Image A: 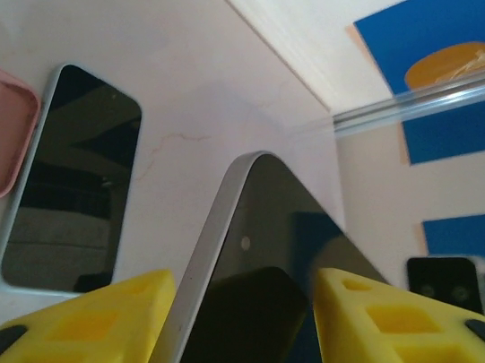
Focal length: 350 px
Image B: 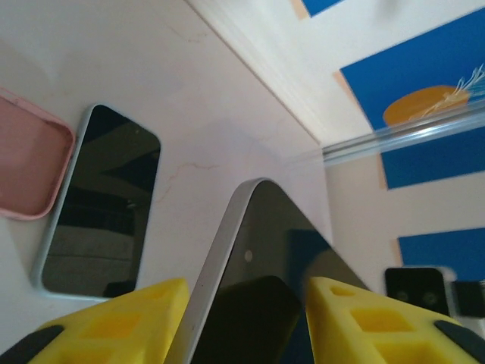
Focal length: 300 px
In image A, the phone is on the left.
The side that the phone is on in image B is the left.
